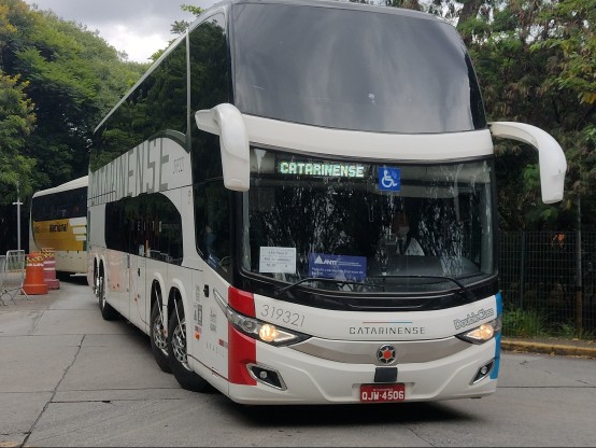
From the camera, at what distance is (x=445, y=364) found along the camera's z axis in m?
7.08

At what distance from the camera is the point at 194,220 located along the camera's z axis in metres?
8.19

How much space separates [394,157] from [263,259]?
1504 millimetres

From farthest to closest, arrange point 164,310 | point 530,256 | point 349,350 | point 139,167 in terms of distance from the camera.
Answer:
point 530,256, point 139,167, point 164,310, point 349,350

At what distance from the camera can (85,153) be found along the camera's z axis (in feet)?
150

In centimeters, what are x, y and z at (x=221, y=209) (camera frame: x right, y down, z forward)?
(-70, -13, 728)

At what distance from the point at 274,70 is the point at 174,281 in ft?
9.65

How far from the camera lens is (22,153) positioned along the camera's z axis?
41028 millimetres

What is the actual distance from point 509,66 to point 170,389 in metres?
10.9

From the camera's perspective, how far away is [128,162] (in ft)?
41.5

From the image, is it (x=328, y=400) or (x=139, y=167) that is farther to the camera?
(x=139, y=167)

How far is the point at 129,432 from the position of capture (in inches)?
280

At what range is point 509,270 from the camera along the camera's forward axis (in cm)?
1560

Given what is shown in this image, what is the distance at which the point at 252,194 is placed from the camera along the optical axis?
7.01 meters

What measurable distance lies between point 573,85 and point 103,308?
10007 mm

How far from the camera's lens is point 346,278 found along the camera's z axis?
7.00 m

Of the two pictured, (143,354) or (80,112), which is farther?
(80,112)

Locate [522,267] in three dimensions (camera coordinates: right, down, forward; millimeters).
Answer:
(4297, 835, 15336)

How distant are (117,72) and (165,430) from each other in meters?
44.2

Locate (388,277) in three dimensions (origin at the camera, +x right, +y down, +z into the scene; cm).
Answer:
(81, 47, 711)

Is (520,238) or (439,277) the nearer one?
(439,277)

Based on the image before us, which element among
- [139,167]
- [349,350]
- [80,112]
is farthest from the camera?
[80,112]

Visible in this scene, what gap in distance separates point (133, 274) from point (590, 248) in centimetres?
834
